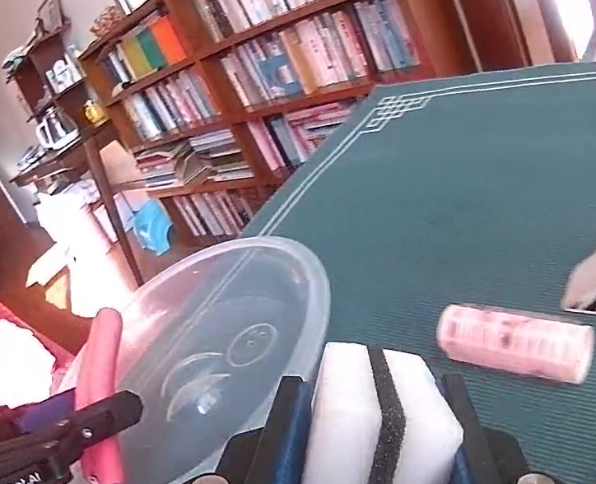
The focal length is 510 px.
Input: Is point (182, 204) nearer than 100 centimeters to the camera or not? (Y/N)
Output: N
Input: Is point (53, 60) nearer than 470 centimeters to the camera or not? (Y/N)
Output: Y
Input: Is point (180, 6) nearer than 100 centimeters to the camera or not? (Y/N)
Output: N
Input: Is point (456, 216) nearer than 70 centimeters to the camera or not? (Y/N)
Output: Y
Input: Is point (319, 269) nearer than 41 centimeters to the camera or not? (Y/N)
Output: Y
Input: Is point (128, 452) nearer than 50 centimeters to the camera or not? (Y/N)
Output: Y
